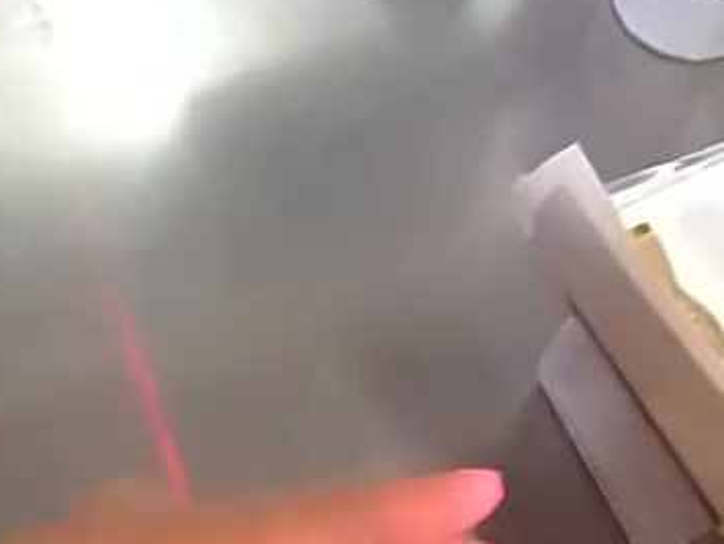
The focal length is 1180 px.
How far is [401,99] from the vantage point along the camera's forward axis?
2.002 feet

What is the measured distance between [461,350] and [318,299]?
0.085 metres

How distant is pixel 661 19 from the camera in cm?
52.1

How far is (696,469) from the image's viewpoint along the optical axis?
313 mm

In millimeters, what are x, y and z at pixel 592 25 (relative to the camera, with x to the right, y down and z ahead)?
(111, -120, 580)

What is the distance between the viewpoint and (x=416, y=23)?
1.922 ft

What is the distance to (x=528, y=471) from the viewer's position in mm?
407

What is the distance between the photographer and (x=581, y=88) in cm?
60.2

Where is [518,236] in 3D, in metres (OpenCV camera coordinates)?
(0.084, -0.019, 0.645)

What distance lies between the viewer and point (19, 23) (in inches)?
18.68

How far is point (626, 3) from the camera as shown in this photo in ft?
1.753

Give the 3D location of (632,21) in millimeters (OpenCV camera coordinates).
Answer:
(120, -112, 532)

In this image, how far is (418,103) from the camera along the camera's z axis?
0.613m
